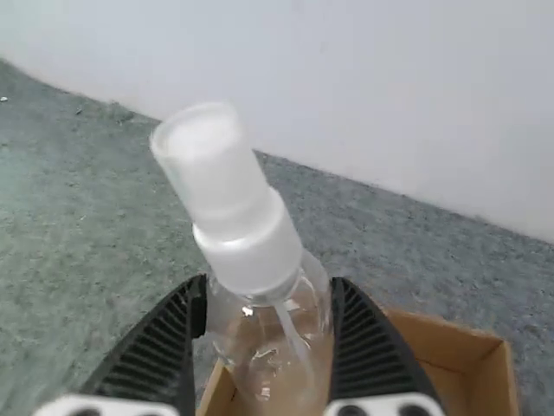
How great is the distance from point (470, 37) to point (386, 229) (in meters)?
0.211

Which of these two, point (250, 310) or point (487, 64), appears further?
point (487, 64)

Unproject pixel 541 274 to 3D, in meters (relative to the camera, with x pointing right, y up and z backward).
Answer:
(0.267, -0.068, -0.407)

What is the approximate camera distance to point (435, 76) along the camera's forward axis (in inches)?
14.84

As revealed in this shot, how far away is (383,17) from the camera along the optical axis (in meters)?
0.357

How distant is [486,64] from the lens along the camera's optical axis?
350 millimetres

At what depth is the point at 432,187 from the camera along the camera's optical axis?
1.564 ft

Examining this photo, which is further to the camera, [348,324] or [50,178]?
[50,178]

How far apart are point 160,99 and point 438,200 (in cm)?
40.5

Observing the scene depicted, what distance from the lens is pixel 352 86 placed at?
0.424 meters

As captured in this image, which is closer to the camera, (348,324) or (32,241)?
(348,324)

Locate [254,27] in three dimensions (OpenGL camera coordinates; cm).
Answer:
(-3.1, 19.3, -41.8)

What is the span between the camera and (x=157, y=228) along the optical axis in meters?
0.444

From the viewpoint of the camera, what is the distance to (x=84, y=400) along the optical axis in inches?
2.86

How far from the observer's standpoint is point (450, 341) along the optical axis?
0.311 meters

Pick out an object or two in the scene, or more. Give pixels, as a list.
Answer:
- clear bottle [264,363]

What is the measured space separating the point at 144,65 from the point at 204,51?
111mm

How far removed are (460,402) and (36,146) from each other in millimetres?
583
